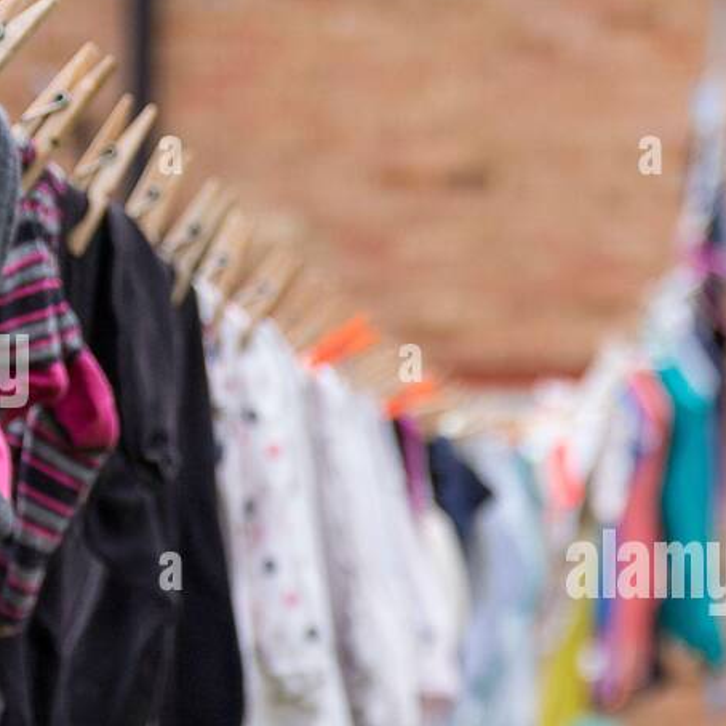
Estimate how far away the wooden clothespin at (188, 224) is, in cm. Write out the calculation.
Endpoints: (223, 185), (169, 264)
Actual size ≈ 13.2 cm
Size in pixels = √((223 − 169)² + (264 − 185)²) = 96 px
Focal length ≈ 2480 px
Depth = focal length × actual size ÷ size in pixels = 2480 × 13.2 ÷ 96 = 341.0 cm
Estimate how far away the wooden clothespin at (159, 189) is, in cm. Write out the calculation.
Endpoints: (183, 145), (140, 227)
Actual size ≈ 12.6 cm
Size in pixels = √((183 − 140)² + (227 − 145)²) = 93 px
Depth = focal length × actual size ÷ size in pixels = 2480 × 12.6 ÷ 93 = 336.0 cm
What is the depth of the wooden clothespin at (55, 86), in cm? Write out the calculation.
Endpoints: (98, 46), (22, 136)
Actual size ≈ 14.0 cm
Size in pixels = √((98 − 22)² + (136 − 46)²) = 118 px
Depth = focal length × actual size ÷ size in pixels = 2480 × 14.0 ÷ 118 = 294.2 cm
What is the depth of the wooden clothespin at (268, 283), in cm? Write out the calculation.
Endpoints: (291, 248), (250, 317)
Actual size ≈ 12.4 cm
Size in pixels = √((291 − 250)² + (317 − 248)²) = 80 px
Depth = focal length × actual size ÷ size in pixels = 2480 × 12.4 ÷ 80 = 384.4 cm
